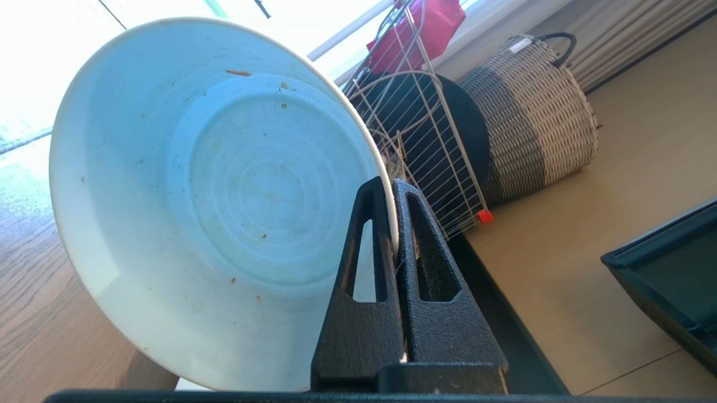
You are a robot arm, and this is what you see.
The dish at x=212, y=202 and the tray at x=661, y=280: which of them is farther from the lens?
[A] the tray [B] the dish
A
